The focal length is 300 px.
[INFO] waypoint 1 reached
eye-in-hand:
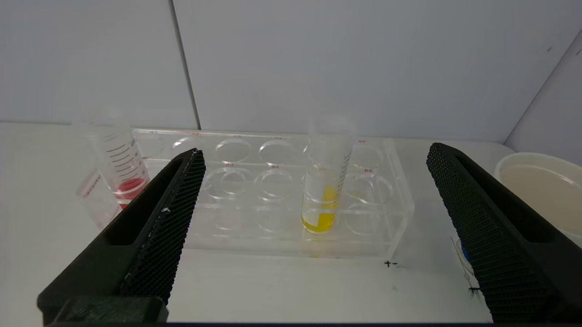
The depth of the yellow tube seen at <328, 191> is 20.5 centimetres.
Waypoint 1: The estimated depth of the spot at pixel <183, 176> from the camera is 10.6 centimetres.
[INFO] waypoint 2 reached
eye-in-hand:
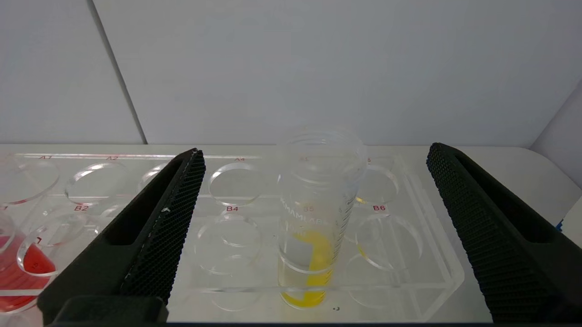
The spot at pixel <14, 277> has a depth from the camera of 13.9 centimetres.
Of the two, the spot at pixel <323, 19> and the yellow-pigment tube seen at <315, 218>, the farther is the spot at pixel <323, 19>.
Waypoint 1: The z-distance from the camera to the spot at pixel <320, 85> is 33.6 centimetres.
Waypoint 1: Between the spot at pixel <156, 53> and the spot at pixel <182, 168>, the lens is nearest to the spot at pixel <182, 168>.
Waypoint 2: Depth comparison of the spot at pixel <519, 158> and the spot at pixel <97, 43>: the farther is the spot at pixel <519, 158>.
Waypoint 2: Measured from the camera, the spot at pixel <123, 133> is 28.3 centimetres away.
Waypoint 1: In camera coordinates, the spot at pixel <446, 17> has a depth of 28.5 centimetres.
